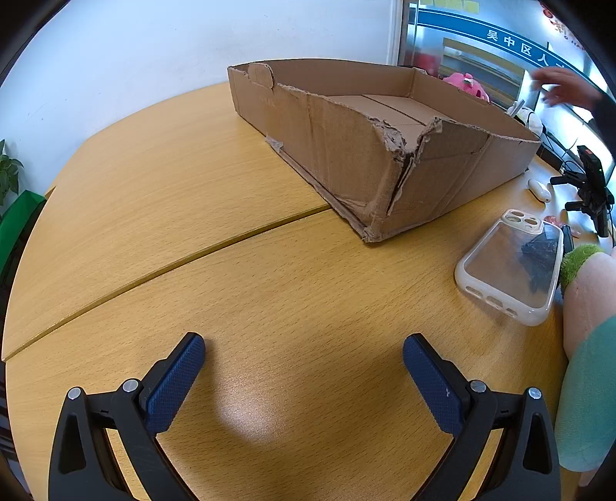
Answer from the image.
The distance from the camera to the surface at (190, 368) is 92 mm.
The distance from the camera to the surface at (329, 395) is 105 mm.
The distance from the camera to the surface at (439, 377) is 72 mm.
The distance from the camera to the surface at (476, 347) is 117 mm.
